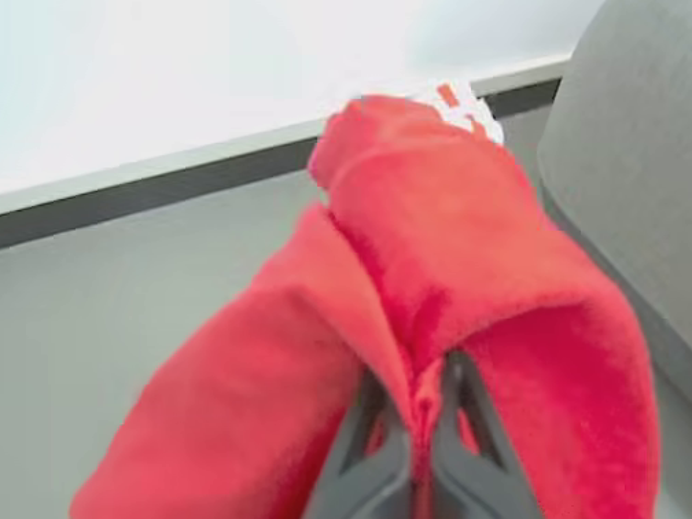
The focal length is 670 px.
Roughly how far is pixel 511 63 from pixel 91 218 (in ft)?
1.615

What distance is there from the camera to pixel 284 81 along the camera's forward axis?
0.669 metres

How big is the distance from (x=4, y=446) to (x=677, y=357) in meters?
0.525

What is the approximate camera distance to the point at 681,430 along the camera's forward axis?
0.552 metres

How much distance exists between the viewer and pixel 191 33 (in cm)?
59.2

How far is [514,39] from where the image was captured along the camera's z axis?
76.6cm

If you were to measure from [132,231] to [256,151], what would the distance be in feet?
0.475

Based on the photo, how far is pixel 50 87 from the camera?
571 mm

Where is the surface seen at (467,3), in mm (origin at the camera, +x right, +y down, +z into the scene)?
(126, -263, 699)

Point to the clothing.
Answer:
[242,452]

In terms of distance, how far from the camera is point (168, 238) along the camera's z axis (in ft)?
2.191

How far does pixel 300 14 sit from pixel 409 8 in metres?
0.117

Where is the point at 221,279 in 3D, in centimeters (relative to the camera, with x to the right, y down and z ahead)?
(-11.4, 2.0, 63.5)

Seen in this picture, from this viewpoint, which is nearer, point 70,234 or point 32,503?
point 32,503

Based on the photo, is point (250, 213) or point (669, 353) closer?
point (669, 353)

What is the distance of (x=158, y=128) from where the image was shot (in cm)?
64.1

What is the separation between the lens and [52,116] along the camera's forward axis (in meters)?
0.588
